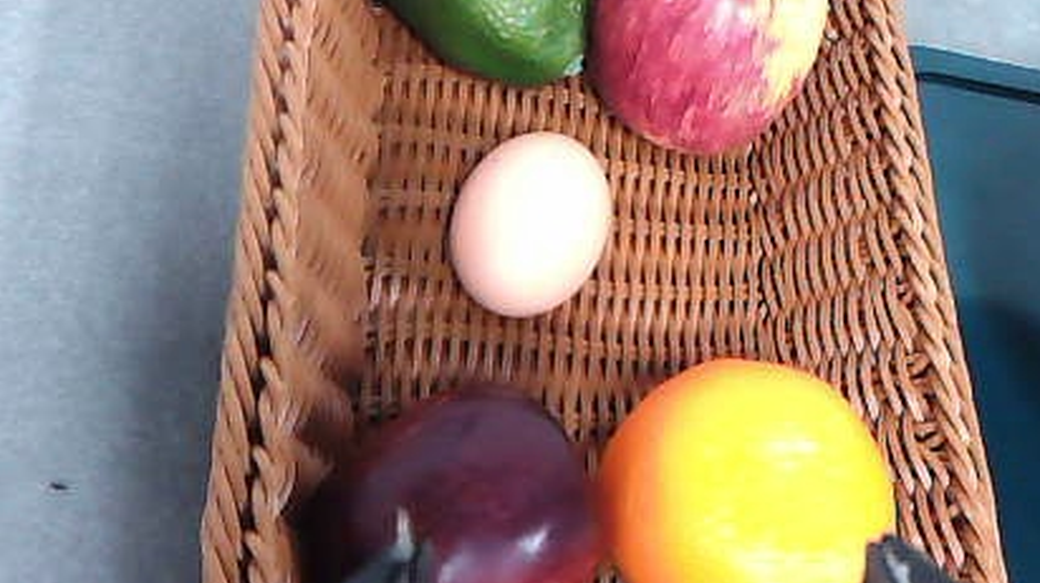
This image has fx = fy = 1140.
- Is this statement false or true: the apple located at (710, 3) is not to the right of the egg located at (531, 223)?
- False.
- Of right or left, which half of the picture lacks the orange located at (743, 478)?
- Left.
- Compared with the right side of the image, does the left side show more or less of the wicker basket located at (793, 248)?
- Less.
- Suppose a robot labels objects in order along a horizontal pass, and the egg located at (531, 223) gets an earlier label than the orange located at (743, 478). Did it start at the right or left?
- Left.
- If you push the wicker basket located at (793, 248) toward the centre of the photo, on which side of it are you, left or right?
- Right.
